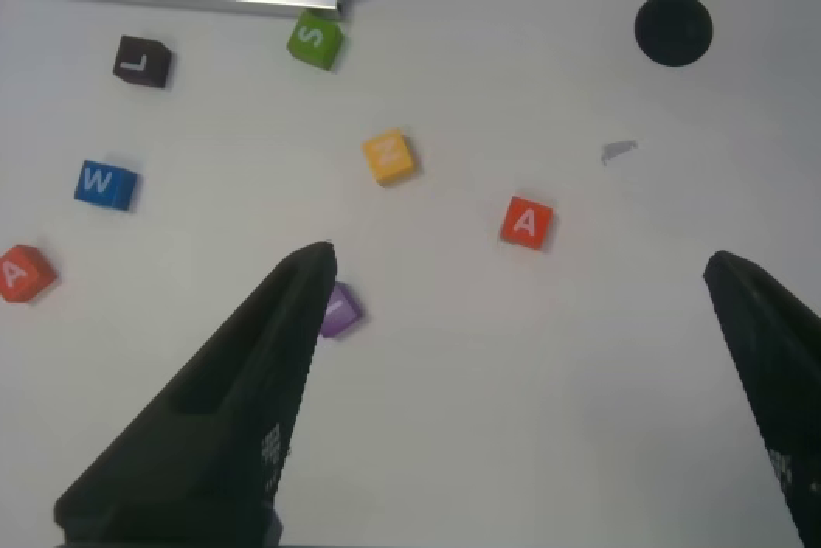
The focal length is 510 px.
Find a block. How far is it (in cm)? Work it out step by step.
Location: (145, 56)
Edges: (138, 85), (147, 39)
Span in pixels = √((147 - 138)² + (85 - 39)²) = 47 px
Real span ≈ 3.3 cm
Depth = focal length × real span / span in pixels = 510 × 3.3 / 47 = 35.8 cm
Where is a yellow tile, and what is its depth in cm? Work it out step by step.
Location: (385, 149)
Edges: (379, 135), (399, 179)
Span in pixels = √((399 - 379)² + (179 - 135)²) = 48 px
Real span ≈ 3.4 cm
Depth = focal length × real span / span in pixels = 510 × 3.4 / 48 = 36.1 cm
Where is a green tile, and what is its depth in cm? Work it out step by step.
Location: (317, 38)
Edges: (294, 31), (337, 49)
Span in pixels = √((337 - 294)² + (49 - 31)²) = 47 px
Real span ≈ 3.2 cm
Depth = focal length × real span / span in pixels = 510 × 3.2 / 47 = 34.7 cm
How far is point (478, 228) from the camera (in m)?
0.365
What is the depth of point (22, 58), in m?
0.376
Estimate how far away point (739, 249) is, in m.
0.364
